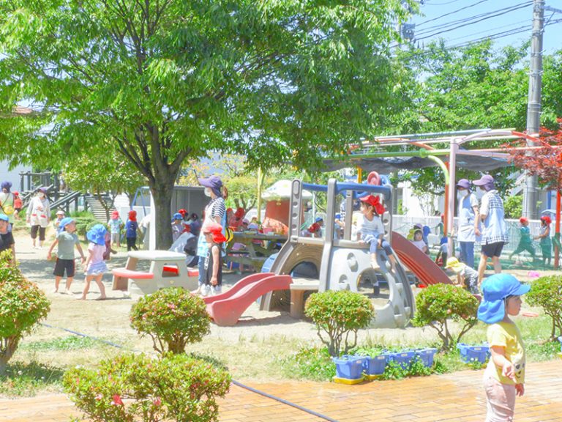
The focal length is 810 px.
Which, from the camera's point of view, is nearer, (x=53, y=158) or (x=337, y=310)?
(x=337, y=310)

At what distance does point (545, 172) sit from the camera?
59.4 ft

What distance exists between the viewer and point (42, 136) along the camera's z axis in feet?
55.1

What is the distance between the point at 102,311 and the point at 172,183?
7.19m

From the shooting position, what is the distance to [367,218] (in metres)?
10.7

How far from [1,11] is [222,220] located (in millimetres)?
7131

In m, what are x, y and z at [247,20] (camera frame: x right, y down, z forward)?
(-0.62, -3.55, 15.12)

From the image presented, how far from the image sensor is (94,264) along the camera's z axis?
12.4 meters

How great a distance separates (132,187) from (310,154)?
637 inches

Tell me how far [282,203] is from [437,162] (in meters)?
3.72

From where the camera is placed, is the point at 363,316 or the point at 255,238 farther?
the point at 255,238

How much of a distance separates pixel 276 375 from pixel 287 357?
0.61m

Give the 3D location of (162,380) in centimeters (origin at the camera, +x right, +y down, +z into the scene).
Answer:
(-63, 90, 429)

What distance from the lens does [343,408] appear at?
6.39m

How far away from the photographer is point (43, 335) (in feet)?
30.2

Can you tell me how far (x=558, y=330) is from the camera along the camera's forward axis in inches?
385

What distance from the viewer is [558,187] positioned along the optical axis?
18.7 meters

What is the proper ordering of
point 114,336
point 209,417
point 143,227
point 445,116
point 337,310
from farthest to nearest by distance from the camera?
point 445,116 > point 143,227 > point 114,336 > point 337,310 > point 209,417

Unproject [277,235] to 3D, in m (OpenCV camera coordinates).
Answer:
(-0.07, 0.50, 16.42)

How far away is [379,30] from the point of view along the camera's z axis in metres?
15.7

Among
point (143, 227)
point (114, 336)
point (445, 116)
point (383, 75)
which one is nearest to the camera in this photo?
point (114, 336)

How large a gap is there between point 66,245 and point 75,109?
442 centimetres

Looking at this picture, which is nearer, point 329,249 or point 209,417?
point 209,417
